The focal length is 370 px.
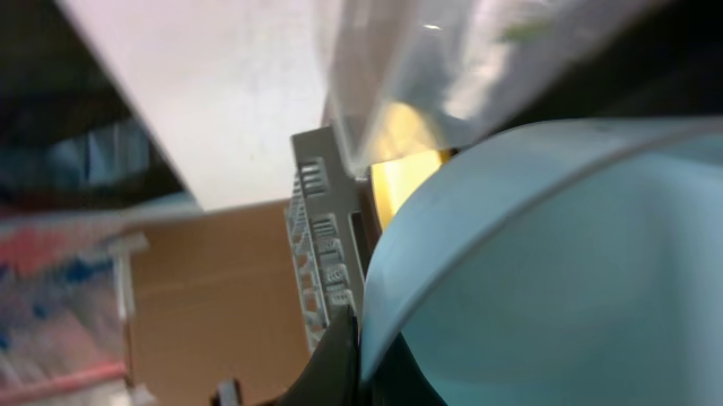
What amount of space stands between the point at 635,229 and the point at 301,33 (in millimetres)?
563

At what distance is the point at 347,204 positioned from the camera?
0.58 m

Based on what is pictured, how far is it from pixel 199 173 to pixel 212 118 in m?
0.26

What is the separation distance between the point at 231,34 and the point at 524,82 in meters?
0.49

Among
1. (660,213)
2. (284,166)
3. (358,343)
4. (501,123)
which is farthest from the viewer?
(284,166)

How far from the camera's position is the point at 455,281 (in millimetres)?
137

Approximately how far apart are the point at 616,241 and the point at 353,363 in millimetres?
116

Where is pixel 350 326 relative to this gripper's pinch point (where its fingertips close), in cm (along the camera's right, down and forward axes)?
(-0.1, -0.7, -1.2)

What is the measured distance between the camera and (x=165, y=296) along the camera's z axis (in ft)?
3.63

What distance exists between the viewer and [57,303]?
1.06 meters

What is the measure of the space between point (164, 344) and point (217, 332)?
151 millimetres

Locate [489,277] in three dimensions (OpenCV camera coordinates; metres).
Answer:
(0.050, 0.029, 0.139)

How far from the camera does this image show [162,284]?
111.7cm

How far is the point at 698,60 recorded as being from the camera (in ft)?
0.43

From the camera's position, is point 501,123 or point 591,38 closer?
point 591,38

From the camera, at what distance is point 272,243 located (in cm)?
118.5

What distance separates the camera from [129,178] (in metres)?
1.16

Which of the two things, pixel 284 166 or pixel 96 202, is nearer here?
pixel 284 166

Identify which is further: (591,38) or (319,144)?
(319,144)

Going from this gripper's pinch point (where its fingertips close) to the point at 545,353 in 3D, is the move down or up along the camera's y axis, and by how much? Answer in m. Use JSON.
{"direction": "down", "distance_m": 0.025}

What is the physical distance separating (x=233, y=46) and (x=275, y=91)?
0.460 ft

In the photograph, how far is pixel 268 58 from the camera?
61.8 cm

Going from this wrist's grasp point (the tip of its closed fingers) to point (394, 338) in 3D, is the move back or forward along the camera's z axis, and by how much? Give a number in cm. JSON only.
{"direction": "back", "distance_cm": 2.0}

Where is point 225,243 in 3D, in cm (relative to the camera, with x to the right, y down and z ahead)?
(-42.6, 13.3, 117.5)

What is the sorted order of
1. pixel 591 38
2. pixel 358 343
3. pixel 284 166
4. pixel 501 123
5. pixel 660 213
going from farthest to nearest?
1. pixel 284 166
2. pixel 501 123
3. pixel 591 38
4. pixel 660 213
5. pixel 358 343

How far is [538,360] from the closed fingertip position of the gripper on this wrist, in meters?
0.09

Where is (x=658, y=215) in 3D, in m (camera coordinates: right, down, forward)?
(0.106, 0.005, 0.128)
